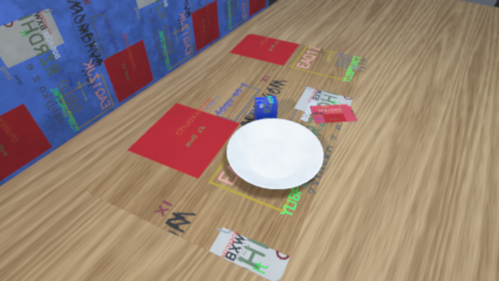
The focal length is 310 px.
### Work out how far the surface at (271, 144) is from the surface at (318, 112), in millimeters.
138

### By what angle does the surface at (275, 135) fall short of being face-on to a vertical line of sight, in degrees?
26

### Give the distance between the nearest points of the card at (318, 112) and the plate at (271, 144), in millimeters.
52

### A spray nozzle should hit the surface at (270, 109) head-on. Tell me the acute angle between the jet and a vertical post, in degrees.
90

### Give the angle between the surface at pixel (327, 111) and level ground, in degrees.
0

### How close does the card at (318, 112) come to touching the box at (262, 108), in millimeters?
75

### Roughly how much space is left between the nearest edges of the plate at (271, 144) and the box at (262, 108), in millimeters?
9

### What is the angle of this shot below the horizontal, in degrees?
45

